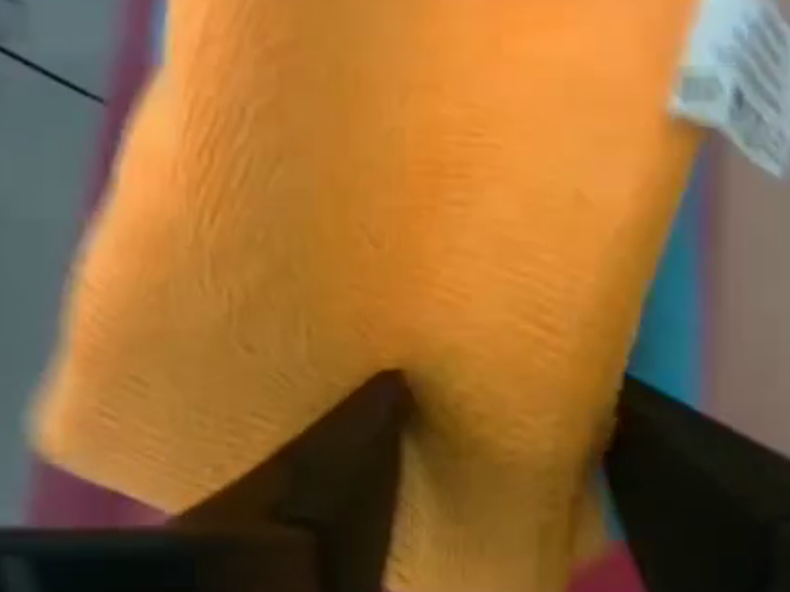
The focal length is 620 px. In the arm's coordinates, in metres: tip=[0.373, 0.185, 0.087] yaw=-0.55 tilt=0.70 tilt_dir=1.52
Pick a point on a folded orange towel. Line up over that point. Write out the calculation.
Folded orange towel: at (401, 211)
Spot straight below the gripper: (503, 401)
Gap right in the picture ≈ -0.009 m
Gap up in the picture ≈ 0.028 m
Picture right, in the arm's axes = (cos(yaw), sin(yaw)) = (cos(-0.55), sin(-0.55)) = (0.853, -0.523)
Picture up, in the arm's axes = (-sin(yaw), cos(yaw)) = (0.523, 0.853)
Move = gap right * picture right + gap up * picture up = -0.009 * (0.853, -0.523) + 0.028 * (0.523, 0.853) = (0.007, 0.029) m
New position = tip + move = (0.373, 0.185) + (0.007, 0.029) = (0.380, 0.214) m
Length of the move = sqrt(0.007^2 + 0.029^2) = 0.030 m
Lined up before the move (within 0.02 m)? 0.030 >= 0.02, so no
